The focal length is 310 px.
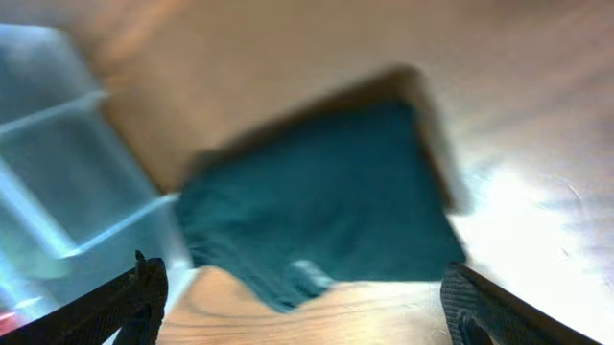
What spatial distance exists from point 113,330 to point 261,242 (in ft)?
0.52

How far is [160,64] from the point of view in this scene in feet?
0.73

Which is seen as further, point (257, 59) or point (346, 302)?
point (346, 302)

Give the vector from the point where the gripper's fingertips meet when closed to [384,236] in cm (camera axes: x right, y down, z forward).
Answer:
(5.0, 0.6, 9.9)

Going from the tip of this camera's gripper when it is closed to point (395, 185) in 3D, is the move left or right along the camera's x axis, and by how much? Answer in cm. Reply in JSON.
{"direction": "right", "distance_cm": 5.4}

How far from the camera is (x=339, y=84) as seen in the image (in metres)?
0.18

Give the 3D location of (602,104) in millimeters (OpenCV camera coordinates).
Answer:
(140, -31, 145)

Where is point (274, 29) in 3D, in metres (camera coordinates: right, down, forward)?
(-0.017, -0.084, 0.182)

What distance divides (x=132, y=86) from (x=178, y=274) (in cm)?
16.8

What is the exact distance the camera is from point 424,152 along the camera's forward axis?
0.18 m

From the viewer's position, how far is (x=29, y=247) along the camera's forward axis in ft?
0.63

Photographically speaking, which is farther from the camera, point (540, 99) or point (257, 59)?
point (257, 59)

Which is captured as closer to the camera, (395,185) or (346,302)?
(395,185)

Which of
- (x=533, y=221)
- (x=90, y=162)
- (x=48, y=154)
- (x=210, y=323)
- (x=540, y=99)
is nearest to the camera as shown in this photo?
(x=540, y=99)

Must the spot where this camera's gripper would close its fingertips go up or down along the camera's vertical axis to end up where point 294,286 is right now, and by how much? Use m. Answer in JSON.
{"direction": "down", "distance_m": 0.054}

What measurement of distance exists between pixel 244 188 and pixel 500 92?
0.523ft

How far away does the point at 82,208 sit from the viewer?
23.0 centimetres

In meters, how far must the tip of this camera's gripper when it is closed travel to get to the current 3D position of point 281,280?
0.16

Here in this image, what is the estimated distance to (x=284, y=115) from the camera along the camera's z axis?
8.13 inches

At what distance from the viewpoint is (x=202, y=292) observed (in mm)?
339

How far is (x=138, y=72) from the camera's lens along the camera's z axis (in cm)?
23.3

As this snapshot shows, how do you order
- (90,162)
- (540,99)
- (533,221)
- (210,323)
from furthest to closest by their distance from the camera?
(210,323)
(90,162)
(533,221)
(540,99)

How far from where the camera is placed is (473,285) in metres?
0.08

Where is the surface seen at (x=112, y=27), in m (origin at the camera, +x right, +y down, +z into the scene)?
(-0.138, -0.104, 0.223)

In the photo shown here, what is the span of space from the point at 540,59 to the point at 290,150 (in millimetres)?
137

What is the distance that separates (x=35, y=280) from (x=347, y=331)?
0.24 m

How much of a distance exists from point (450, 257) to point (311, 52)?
0.15 metres
